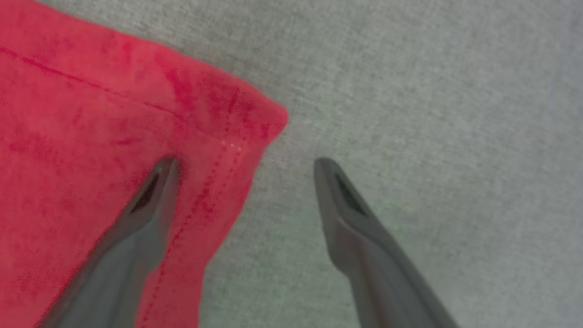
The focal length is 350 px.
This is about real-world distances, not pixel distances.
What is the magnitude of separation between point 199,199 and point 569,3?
0.169 meters

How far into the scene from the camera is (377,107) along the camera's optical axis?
125mm

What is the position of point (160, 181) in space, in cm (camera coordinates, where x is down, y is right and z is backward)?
(0.5, -3.5, -9.0)

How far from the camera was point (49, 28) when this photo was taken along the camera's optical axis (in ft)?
0.272

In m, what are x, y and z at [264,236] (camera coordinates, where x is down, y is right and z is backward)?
(0.025, -0.010, -0.119)

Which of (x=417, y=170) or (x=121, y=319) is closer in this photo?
(x=121, y=319)

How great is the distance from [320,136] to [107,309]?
0.082 metres

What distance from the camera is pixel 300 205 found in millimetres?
121

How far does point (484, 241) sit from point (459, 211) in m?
0.020

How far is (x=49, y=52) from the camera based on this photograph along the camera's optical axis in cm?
8.4

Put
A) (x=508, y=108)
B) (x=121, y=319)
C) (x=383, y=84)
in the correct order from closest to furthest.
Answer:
(x=121, y=319)
(x=383, y=84)
(x=508, y=108)

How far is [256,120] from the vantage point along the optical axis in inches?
4.26

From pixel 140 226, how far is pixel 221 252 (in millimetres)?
44

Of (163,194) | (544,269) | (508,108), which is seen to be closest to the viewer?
(163,194)

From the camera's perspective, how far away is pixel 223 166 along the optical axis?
107mm

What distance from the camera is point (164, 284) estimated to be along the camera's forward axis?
109 millimetres

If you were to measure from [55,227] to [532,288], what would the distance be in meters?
0.198

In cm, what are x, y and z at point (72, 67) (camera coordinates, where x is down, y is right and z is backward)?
(-2.7, -6.0, -8.7)

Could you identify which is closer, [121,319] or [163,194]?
[121,319]

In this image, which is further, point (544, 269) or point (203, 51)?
point (544, 269)

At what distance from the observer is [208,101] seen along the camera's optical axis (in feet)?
0.332

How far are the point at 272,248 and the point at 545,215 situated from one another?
12.6 cm

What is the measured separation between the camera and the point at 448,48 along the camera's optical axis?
0.435 feet
